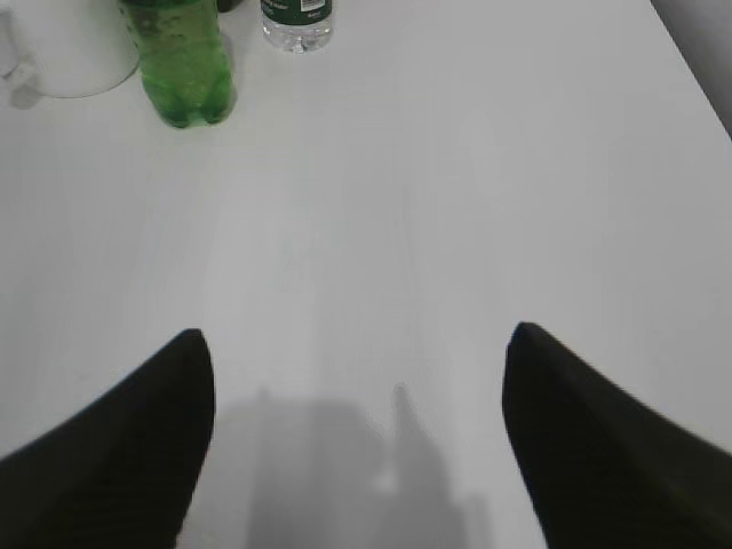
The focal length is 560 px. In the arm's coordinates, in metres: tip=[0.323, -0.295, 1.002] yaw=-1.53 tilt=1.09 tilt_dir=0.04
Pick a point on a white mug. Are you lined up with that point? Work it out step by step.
White mug: at (74, 46)
Where the gripper would land if it went straight down: (356, 537)
Error right in the picture ≈ -0.185 m
Error up in the picture ≈ 0.284 m
Picture right, in the arm's axes = (cos(yaw), sin(yaw)) = (cos(-1.53), sin(-1.53)) = (0.041, -0.999)
Picture up, in the arm's axes = (-sin(yaw), cos(yaw)) = (0.999, 0.041)
Move = error right × picture right + error up × picture up = -0.185 × (0.041, -0.999) + 0.284 × (0.999, 0.041) = (0.276, 0.196) m
Goal = tip + move = (0.323, -0.295) + (0.276, 0.196) = (0.599, -0.099) m
Distance to move = √(0.276² + 0.196²) = 0.339 m
Lined up (within 0.02 m)? 0.339 ≥ 0.02, so no
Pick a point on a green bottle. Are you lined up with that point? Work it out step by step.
Green bottle: at (184, 62)
Where the gripper would land if it went straight down: (356, 537)
Error right in the picture ≈ -0.106 m
Error up in the picture ≈ 0.255 m
Picture right, in the arm's axes = (cos(yaw), sin(yaw)) = (cos(-1.53), sin(-1.53)) = (0.041, -0.999)
Picture up, in the arm's axes = (-sin(yaw), cos(yaw)) = (0.999, 0.041)
Move = error right × picture right + error up × picture up = -0.106 × (0.041, -0.999) + 0.255 × (0.999, 0.041) = (0.250, 0.116) m
Goal = tip + move = (0.323, -0.295) + (0.250, 0.116) = (0.573, -0.179) m
Distance to move = √(0.250² + 0.116²) = 0.276 m
Lined up (within 0.02 m)? 0.276 ≥ 0.02, so no
